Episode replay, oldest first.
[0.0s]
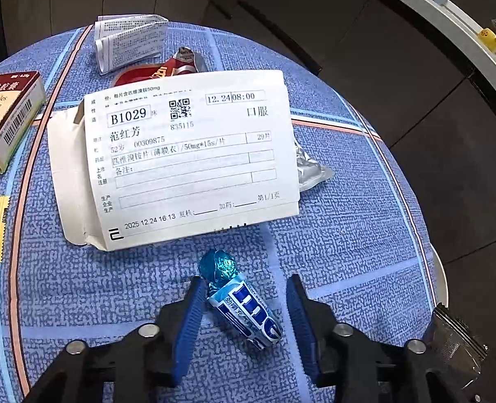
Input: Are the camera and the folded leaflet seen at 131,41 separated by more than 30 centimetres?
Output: No
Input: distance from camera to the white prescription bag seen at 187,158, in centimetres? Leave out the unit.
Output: 10.8
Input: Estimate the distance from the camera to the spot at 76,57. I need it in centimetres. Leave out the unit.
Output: 18.0
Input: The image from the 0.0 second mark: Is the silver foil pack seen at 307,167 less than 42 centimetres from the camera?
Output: Yes
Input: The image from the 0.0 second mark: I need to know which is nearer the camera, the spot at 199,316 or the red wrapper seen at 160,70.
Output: spot at 199,316
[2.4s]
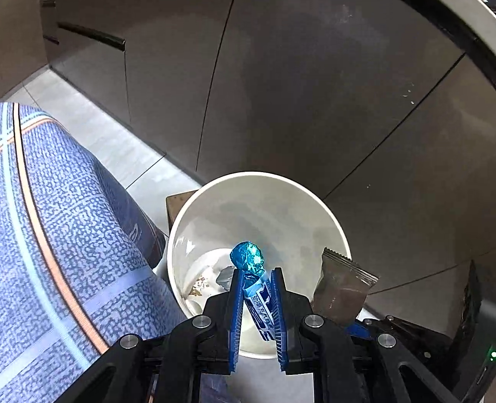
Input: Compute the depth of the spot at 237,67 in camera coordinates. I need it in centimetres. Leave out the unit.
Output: 39.6
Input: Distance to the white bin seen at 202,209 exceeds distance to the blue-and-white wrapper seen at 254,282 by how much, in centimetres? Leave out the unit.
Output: 14.8
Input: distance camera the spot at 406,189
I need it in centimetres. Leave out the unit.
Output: 35.5
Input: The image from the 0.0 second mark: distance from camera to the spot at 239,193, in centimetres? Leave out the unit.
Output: 11.8
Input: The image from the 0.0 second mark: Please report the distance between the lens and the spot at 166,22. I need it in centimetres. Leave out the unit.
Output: 18.2
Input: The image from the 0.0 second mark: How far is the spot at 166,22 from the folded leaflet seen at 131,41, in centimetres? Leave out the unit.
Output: 3.9
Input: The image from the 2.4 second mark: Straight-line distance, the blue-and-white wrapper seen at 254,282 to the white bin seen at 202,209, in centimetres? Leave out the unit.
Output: 16.1
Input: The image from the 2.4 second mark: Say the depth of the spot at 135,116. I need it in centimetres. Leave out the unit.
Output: 72.8
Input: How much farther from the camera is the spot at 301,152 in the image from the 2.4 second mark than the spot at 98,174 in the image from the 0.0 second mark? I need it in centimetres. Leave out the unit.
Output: 35.8
